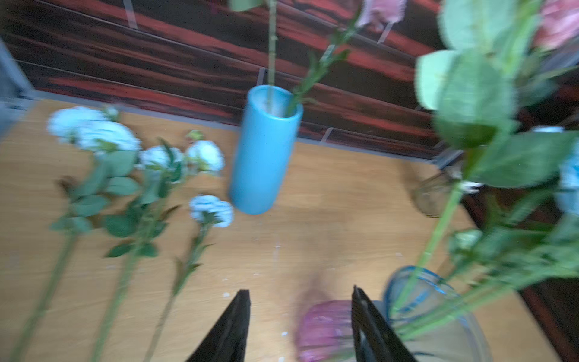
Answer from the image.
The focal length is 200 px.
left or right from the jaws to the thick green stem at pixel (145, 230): Left.
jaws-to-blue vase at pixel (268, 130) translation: Left by 4 centimeters; up by 3 centimeters; forward by 20 centimeters.
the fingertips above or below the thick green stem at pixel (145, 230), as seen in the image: Below.
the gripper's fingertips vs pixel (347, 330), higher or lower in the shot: Higher.
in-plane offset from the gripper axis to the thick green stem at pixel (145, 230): Left by 23 centimeters; down by 12 centimeters.
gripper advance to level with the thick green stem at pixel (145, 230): 19 centimeters.
